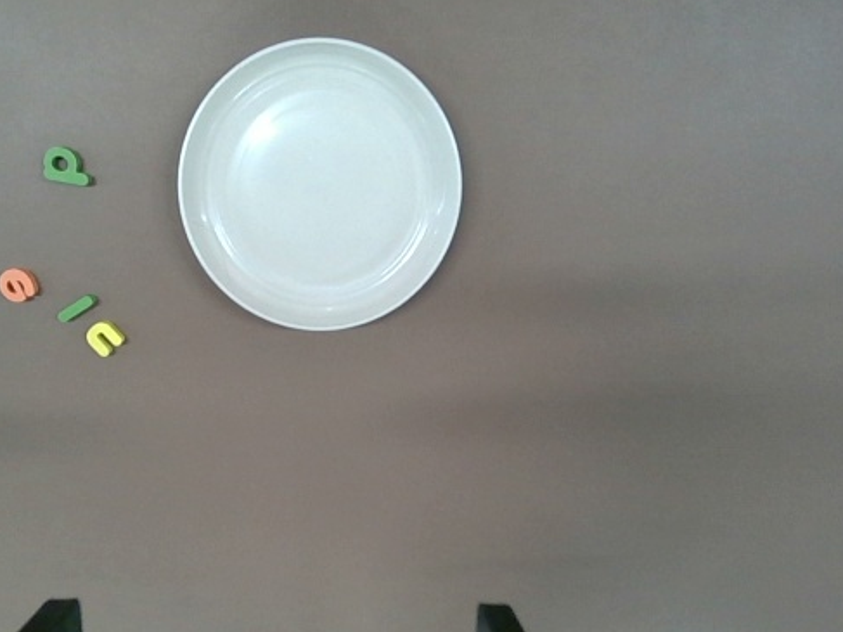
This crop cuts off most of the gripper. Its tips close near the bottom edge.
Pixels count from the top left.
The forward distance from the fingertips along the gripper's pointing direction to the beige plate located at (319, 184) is 34 cm.
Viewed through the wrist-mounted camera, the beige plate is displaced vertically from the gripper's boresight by 16 cm up.
